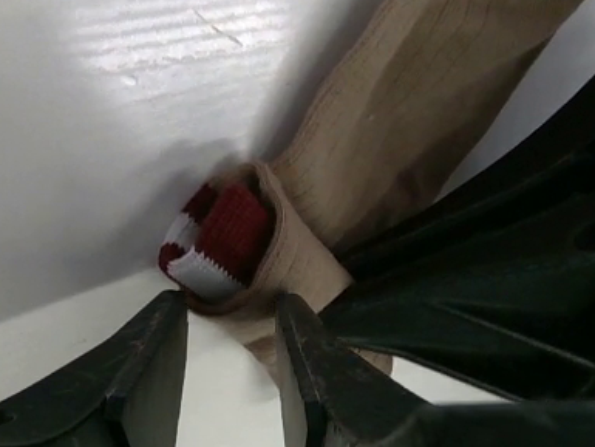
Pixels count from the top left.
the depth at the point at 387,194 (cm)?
It's roughly 18.8 cm from the lens.
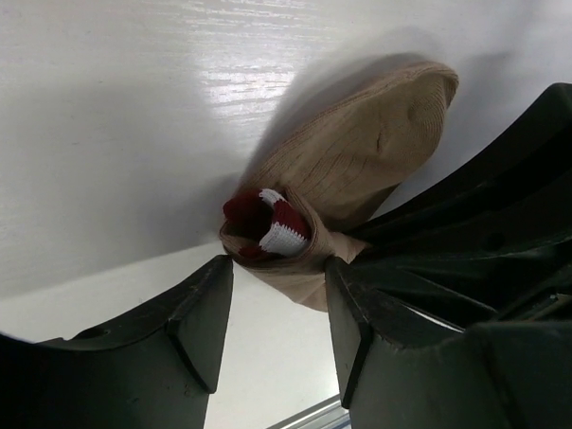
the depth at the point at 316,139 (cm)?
It's roughly 14.8 cm from the lens.
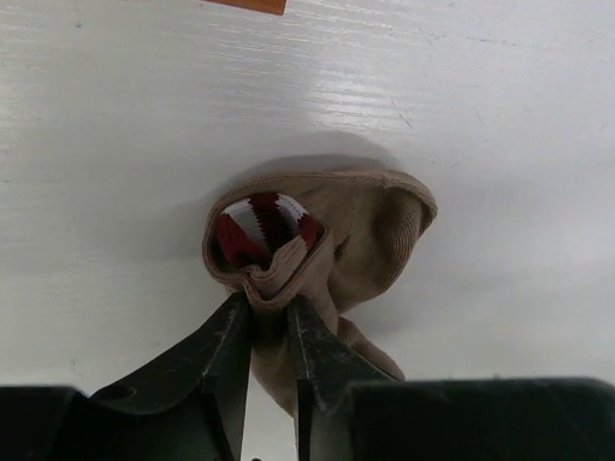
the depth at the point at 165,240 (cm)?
It's roughly 15.2 cm from the lens.
